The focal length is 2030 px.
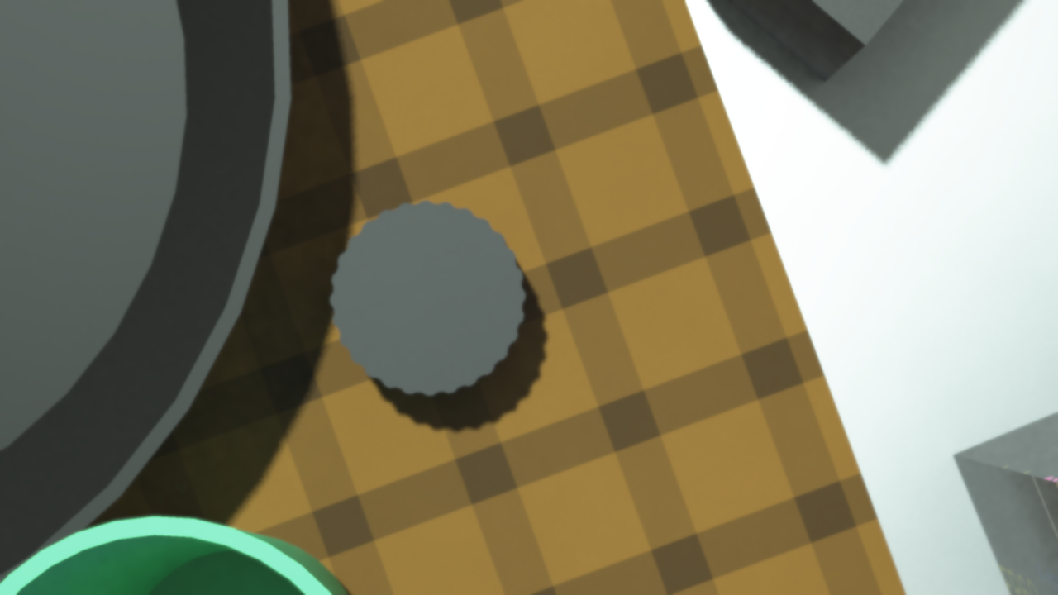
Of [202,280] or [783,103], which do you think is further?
[783,103]

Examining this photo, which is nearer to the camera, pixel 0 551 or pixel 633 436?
pixel 0 551

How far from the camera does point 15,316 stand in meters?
0.42

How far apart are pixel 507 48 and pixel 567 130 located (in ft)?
0.07

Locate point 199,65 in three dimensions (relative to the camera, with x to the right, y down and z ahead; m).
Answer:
(-0.068, -0.048, 0.419)

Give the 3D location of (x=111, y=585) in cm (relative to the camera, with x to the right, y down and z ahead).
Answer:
(-8.0, 5.5, 39.0)

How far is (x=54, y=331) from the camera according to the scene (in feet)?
1.40

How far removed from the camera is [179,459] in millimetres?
429

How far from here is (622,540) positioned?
0.43 m

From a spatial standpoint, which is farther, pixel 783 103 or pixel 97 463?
pixel 783 103

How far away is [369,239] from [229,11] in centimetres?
5.3

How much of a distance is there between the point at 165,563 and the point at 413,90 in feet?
0.36

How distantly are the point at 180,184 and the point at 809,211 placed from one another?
13.3 centimetres

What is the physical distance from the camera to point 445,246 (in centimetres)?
40.7

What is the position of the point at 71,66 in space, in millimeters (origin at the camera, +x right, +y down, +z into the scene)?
(-96, -49, 427)

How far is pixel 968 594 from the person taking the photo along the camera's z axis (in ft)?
1.41

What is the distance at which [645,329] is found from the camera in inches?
16.89

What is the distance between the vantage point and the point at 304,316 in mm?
429

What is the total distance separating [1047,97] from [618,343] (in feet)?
0.34

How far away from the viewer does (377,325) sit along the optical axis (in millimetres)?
406

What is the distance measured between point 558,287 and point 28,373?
0.370 ft
